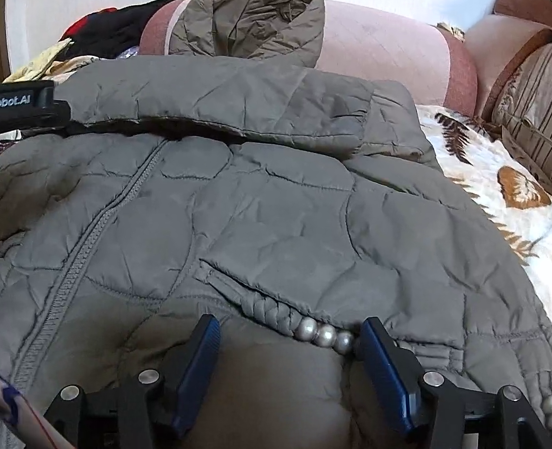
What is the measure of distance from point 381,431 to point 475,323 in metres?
0.075

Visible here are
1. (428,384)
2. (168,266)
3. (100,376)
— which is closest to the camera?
(428,384)

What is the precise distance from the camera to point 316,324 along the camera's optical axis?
11.7cm

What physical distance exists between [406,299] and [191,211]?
0.126 meters

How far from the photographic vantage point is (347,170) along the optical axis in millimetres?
212

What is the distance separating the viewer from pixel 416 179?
20.3 centimetres

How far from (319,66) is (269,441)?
1.964 ft

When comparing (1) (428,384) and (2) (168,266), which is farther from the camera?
(2) (168,266)

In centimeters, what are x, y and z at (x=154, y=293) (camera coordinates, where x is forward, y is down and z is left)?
(11.8, 3.0, 5.5)

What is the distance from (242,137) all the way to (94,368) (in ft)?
0.644

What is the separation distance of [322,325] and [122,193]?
0.153 m

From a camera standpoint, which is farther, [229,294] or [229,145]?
[229,145]

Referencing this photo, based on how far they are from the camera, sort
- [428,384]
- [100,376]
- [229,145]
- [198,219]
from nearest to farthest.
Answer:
[428,384]
[100,376]
[198,219]
[229,145]

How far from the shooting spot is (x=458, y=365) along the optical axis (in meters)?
0.096

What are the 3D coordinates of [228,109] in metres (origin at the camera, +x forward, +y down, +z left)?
(0.227, -0.098, 0.041)

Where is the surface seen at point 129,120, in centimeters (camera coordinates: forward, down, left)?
(23.0, -9.9, 13.6)

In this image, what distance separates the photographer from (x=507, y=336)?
103mm

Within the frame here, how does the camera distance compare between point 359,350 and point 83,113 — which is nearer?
point 359,350

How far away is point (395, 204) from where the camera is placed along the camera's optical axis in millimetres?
177

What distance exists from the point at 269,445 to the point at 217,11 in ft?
1.959

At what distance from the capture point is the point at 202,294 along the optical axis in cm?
12.1

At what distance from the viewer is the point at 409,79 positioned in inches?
19.78

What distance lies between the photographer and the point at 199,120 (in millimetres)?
223
